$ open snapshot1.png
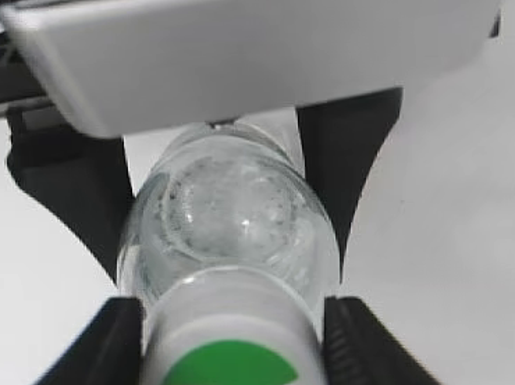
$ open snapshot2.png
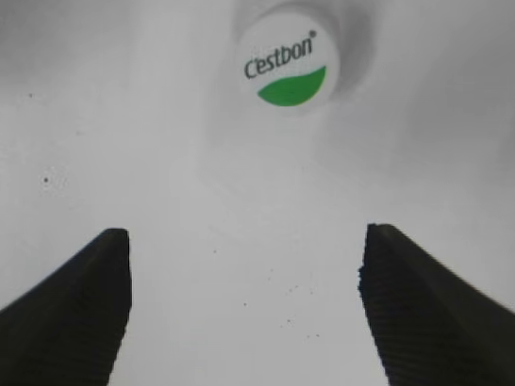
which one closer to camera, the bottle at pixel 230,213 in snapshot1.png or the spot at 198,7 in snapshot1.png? the spot at 198,7 in snapshot1.png
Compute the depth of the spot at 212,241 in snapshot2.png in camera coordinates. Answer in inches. Somewhere near 7.0 inches.
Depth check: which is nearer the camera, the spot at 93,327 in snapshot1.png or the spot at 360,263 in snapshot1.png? Pretty sure it's the spot at 93,327 in snapshot1.png.
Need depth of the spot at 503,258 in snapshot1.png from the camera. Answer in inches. Maybe 11.4 inches.
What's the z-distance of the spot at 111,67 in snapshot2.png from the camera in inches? I'd estimate 6.1 inches.
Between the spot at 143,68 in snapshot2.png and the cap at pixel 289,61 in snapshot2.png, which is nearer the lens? It's the cap at pixel 289,61 in snapshot2.png.
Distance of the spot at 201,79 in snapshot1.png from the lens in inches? Depth: 3.7 inches.
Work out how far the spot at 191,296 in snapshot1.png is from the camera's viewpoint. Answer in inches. It's about 4.4 inches away.
